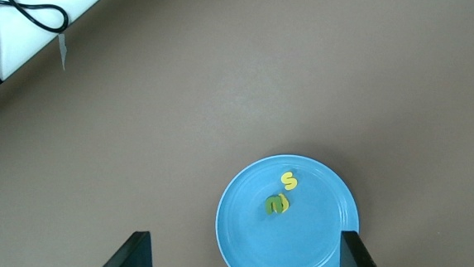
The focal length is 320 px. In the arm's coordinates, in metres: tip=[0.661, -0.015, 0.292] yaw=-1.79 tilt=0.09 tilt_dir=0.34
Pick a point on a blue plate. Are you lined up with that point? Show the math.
Blue plate: pixel (284, 254)
Spot straight below the gripper: (269, 158)
Gap right in the picture ≈ 0.018 m
Gap up in the picture ≈ -0.137 m
Picture right, in the arm's axes = (cos(yaw), sin(yaw)) = (cos(-1.79), sin(-1.79)) = (-0.217, -0.976)
Picture up, in the arm's axes = (-sin(yaw), cos(yaw)) = (0.976, -0.217)
Move = gap right × picture right + gap up × picture up = 0.018 × (-0.217, -0.976) + (-0.137) × (0.976, -0.217) = (-0.138, 0.012) m
Target = tip + move = (0.661, -0.015) + (-0.138, 0.012) = (0.523, -0.003) m
Length of the move = √((-0.138)² + 0.012²) = 0.139 m
Lined up (within 0.02 m)? 0.139 ≥ 0.02, so no
